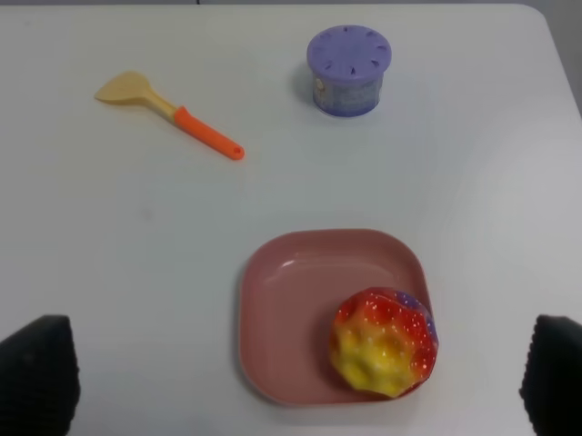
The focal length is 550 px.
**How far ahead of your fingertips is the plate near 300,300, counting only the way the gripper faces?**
Along the tool axis, the plate near 300,300 sits beyond the tool tip by 25.0 centimeters.

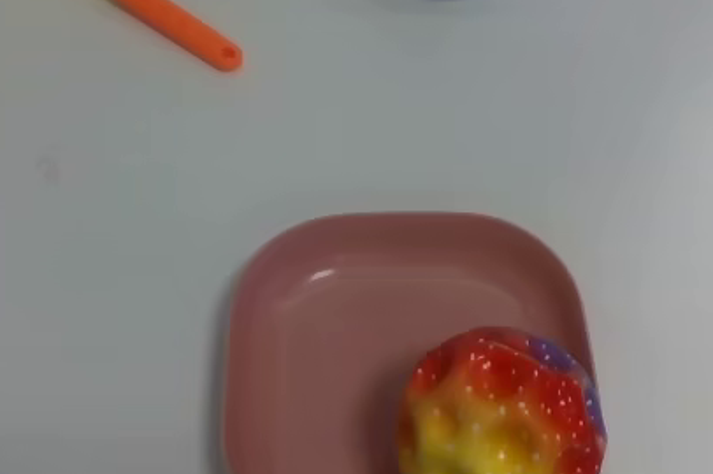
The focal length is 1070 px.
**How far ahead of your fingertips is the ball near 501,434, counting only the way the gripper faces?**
Along the tool axis, the ball near 501,434 sits beyond the tool tip by 16.8 centimeters.

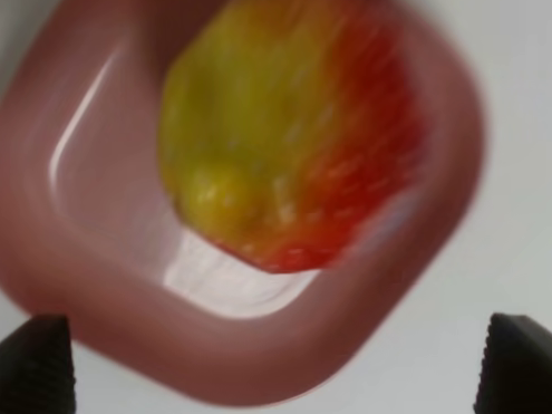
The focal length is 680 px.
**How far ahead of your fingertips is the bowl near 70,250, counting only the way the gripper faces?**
Along the tool axis, the bowl near 70,250 sits beyond the tool tip by 8.8 centimeters.

